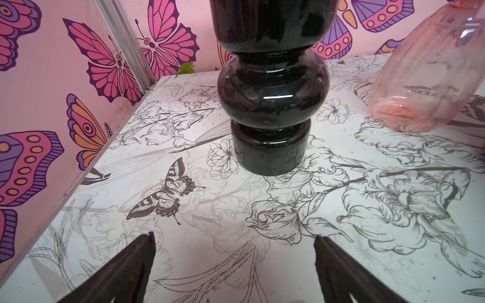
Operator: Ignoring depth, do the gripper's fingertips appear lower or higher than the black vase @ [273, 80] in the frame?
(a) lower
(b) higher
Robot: (a) lower
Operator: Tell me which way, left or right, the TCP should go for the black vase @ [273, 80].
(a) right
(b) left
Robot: (a) right
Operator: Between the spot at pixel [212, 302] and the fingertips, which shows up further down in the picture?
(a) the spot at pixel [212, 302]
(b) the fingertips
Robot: (a) the spot at pixel [212, 302]
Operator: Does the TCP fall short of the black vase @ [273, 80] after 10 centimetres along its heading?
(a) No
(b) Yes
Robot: (a) No
